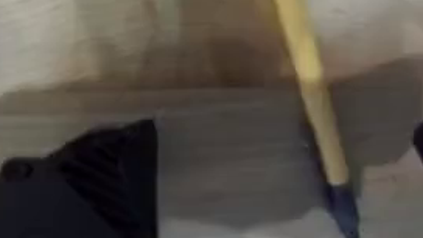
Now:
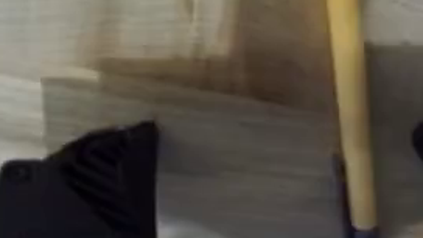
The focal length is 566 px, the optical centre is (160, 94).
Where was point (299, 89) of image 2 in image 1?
[259, 69]
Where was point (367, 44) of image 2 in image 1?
[307, 17]
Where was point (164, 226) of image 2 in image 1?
[163, 229]
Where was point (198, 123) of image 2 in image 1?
[177, 121]
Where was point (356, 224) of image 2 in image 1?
[332, 181]
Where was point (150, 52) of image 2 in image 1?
[122, 62]
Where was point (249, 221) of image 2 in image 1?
[239, 204]
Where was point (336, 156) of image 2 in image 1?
[304, 123]
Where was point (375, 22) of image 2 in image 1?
out of view
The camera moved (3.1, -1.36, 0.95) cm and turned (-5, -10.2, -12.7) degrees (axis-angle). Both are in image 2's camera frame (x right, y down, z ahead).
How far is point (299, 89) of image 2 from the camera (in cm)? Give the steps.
In image 1: (259, 69)
Lens distortion: small
Without the rotation = (259, 69) rotated by (5, 10.2, 12.7) degrees = (377, 52)
Parallax in x = 377 - 299 = 78 px
Pixels from centre = 377 - 160 = 217 px
Depth = (focal length * move right - pixels from centre * move ahead) / parallax = (566 * 3.1 - 217 * 0.95) / 78 = (1754.6 - 206.15) / 78 = 1548.45 / 78 = 19.9 cm
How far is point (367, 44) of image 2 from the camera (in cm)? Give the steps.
In image 1: (307, 17)
Lens distortion: small
Without the rotation = (307, 17) rotated by (5, 10.2, 12.7) degrees = (444, 8)
Parallax in x = 444 - 367 = 77 px
Pixels from centre = 444 - 160 = 284 px
Depth = (focal length * move right - pixels from centre * move ahead) / parallax = (566 * 3.1 - 284 * 0.95) / 77 = (1754.6 - 269.8) / 77 = 1484.8 / 77 = 19.3 cm
